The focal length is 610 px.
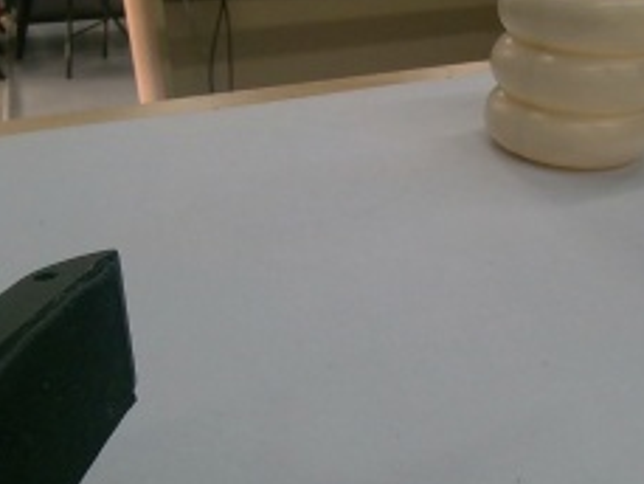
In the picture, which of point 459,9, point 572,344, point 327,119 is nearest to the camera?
point 572,344

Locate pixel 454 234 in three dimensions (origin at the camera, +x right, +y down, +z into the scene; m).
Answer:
(0.064, -0.003, 0.291)

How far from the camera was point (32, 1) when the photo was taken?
3.170 m

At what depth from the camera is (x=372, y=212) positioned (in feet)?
1.028

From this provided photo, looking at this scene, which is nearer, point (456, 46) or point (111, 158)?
point (111, 158)

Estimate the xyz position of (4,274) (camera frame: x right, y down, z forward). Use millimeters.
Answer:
(-134, 14, 268)

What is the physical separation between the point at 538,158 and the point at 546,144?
0.033 feet

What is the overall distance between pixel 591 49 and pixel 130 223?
250 mm

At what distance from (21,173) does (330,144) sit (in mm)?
180

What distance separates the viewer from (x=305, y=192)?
0.334 metres

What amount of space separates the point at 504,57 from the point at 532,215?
9.9 cm

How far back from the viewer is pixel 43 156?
381 mm

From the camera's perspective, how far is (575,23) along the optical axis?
12.05 inches

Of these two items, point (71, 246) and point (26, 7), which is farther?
point (26, 7)

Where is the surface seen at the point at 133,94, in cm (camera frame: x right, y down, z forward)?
(-82.4, -64.9, 277.5)

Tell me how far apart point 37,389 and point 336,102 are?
0.414 metres

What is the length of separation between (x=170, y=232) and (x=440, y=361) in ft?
0.489

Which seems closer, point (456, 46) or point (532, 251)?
point (532, 251)

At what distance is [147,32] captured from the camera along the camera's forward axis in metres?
1.641

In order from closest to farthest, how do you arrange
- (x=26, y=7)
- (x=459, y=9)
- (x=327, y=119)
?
(x=327, y=119), (x=459, y=9), (x=26, y=7)

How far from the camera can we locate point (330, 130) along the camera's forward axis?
0.414m

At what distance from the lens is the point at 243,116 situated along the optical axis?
436 millimetres

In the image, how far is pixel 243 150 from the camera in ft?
1.267
